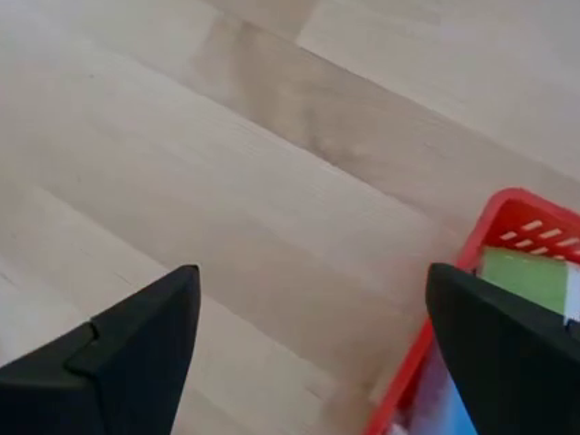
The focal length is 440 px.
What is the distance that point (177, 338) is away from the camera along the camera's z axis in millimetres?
87

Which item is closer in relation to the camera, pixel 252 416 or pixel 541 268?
pixel 541 268

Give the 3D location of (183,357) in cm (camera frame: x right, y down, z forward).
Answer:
(-2.2, 2.9, 9.3)

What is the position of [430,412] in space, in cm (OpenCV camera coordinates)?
(5.6, 7.8, 17.9)

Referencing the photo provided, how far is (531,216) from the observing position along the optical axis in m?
0.166

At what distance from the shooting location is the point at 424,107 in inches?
8.79

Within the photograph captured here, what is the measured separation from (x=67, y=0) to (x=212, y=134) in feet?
0.423

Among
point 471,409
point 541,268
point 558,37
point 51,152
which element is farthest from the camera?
point 51,152

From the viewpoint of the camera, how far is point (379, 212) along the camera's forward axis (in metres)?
0.224

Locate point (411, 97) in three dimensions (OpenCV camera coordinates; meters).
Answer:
(0.061, -0.060, 0.225)

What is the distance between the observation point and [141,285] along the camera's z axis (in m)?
0.244

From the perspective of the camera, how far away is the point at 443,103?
8.73 inches

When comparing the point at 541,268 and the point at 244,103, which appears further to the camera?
the point at 244,103

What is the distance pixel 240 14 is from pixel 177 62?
4.4cm

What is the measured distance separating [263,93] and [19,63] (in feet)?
0.516

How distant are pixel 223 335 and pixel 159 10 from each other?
0.615 ft

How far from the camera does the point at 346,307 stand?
8.83 inches

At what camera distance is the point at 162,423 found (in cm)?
8.2

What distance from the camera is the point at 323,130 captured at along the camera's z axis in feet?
0.759

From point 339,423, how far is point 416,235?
0.328 feet

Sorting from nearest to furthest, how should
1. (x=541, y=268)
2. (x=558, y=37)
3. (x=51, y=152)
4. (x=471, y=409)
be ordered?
(x=471, y=409) < (x=541, y=268) < (x=558, y=37) < (x=51, y=152)

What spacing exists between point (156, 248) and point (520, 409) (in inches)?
8.01

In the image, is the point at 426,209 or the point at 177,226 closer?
the point at 426,209
